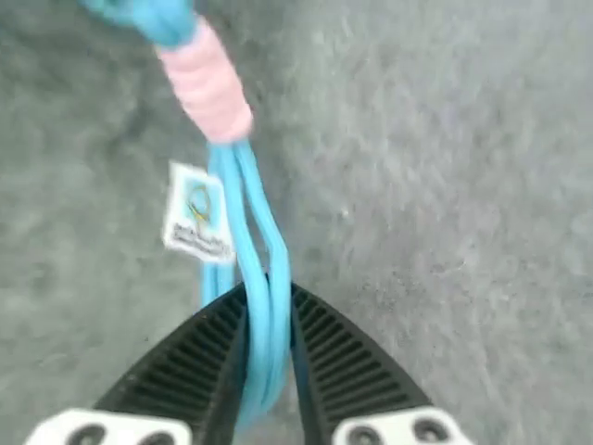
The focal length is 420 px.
closer one? the spot at pixel 574,352 / the small white tag at 196,223
Answer in a sentence.

That's the small white tag at 196,223.

How far into the scene is the spot at pixel 208,361, counting from the camera (inches)? Answer in a sentence.

The camera is 3.7 in from the spot at pixel 208,361.

Determine whether the spot at pixel 76,392 or the spot at pixel 230,59 is closer to the camera. Answer in a sentence.

The spot at pixel 76,392 sits closer.

The spot at pixel 512,392 or the spot at pixel 119,157: which one is nearer the camera? Answer in a sentence.

The spot at pixel 119,157 is the nearer one.

How far into the scene is the spot at pixel 236,340, counting from the camera (inches)? Answer in a sentence.

I'd estimate 4.1 in.

How far are the spot at pixel 574,352 and the small white tag at 196,223 from each other (inches)? Tell me briefly.

Straight line: 8.7 in.

